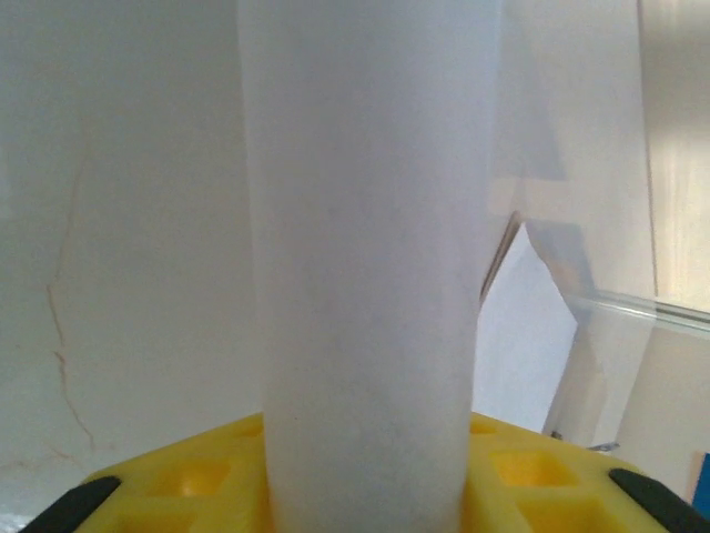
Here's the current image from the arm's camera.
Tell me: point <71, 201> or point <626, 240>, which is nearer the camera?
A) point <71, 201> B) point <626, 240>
A
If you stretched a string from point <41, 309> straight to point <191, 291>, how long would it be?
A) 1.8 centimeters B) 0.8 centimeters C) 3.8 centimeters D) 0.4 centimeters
C
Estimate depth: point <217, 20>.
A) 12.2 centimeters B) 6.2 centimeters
A
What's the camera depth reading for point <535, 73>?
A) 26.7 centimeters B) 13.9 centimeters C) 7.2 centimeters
A
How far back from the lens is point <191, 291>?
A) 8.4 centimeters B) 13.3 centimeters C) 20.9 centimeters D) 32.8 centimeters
B
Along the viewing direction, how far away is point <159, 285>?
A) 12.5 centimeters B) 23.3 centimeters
A
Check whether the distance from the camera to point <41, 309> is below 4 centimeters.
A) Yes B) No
B
